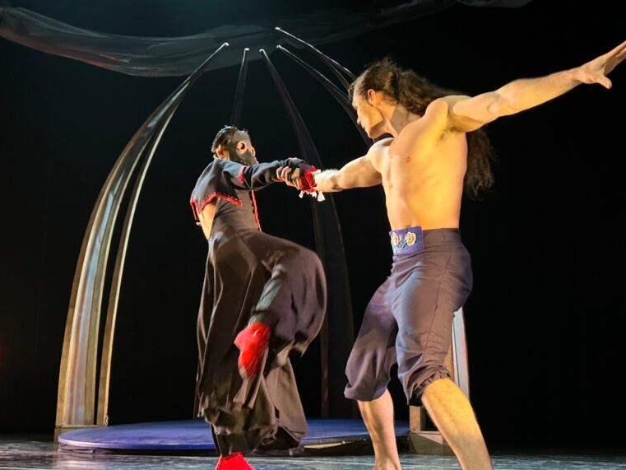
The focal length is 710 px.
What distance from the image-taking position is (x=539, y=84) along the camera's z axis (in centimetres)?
180

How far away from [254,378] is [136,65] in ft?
11.2

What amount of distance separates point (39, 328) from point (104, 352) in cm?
134

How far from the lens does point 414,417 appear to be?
13.2 ft

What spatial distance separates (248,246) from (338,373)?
2908 mm

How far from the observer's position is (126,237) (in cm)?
521

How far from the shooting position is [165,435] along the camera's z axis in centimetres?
411

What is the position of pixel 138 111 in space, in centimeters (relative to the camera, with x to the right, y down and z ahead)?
(-147, -104, 600)

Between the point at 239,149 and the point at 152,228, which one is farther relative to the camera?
the point at 152,228

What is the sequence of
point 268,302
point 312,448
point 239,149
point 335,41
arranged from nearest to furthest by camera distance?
point 268,302 → point 239,149 → point 312,448 → point 335,41

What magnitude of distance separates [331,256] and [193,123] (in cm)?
170

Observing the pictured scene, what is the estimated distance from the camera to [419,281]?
1.93 m

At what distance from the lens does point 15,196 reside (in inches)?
231

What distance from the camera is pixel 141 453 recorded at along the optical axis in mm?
3757

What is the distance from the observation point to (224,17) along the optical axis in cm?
544

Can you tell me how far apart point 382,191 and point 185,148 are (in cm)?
175

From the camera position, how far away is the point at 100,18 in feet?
18.6

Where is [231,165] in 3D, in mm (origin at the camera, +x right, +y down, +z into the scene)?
(-320, -275, 2796)

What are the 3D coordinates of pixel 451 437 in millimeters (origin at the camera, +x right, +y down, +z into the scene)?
(339, 496, 1742)

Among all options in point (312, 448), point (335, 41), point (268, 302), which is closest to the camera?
point (268, 302)

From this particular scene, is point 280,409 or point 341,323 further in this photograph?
point 341,323

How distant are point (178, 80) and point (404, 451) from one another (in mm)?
3845

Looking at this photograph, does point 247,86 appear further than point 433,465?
Yes
